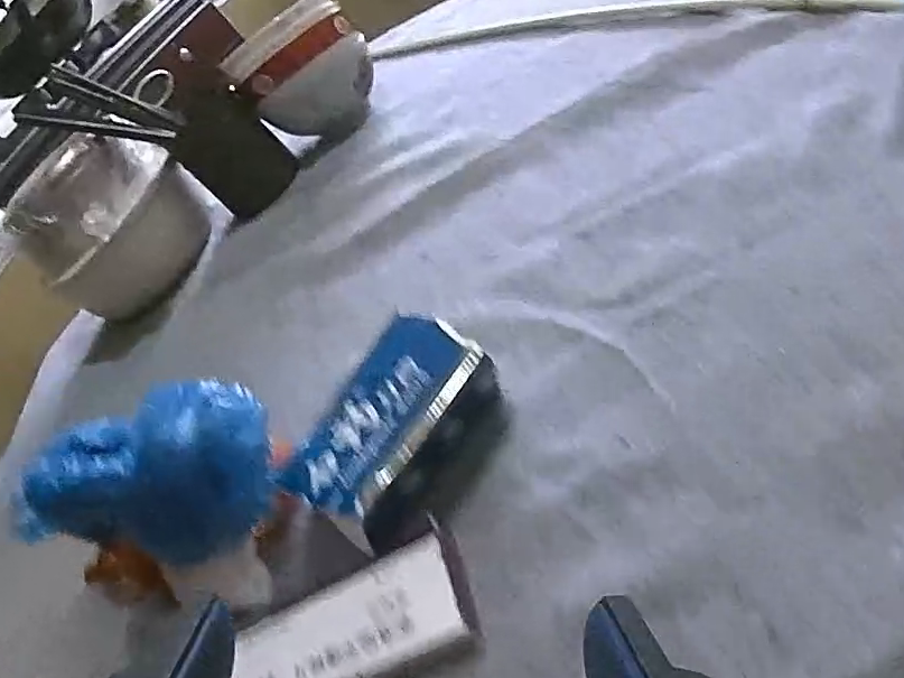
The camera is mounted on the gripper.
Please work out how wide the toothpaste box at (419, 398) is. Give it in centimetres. I'd estimate 5.2 centimetres.
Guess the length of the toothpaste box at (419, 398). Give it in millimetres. Roughly 81 millimetres.
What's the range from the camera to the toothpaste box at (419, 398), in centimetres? I'd estimate 25.0 centimetres.
